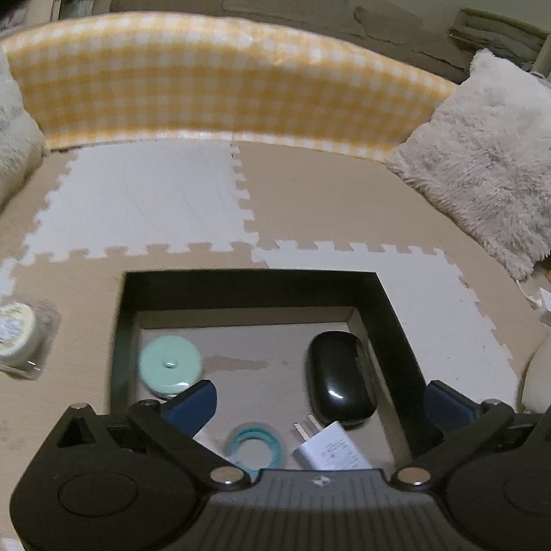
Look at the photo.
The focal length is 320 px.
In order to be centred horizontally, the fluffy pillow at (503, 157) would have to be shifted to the left.
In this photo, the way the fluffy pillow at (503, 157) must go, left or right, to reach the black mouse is left.
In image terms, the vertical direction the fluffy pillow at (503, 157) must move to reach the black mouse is down.
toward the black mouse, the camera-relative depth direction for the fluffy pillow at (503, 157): closer
